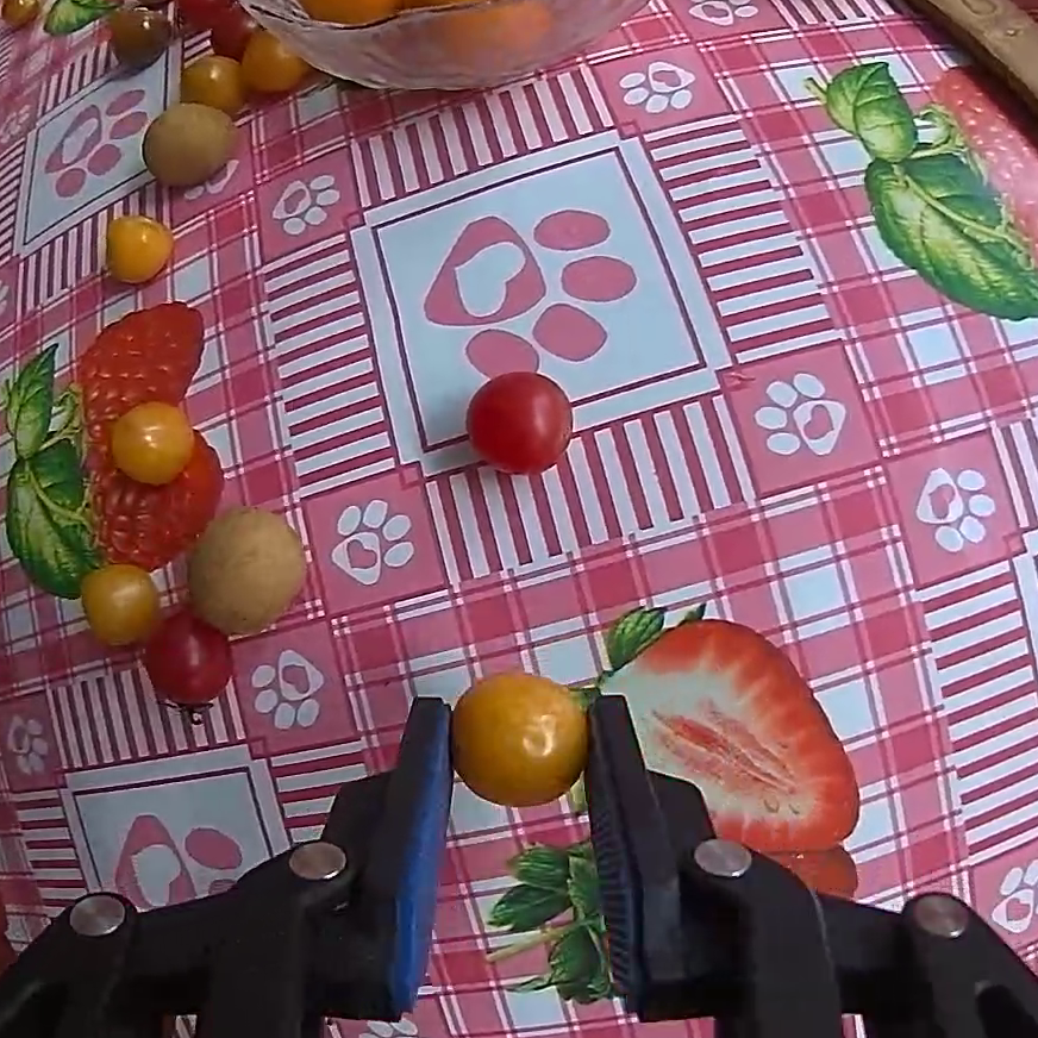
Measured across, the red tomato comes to 22 mm.
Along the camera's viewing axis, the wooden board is 136 mm out.
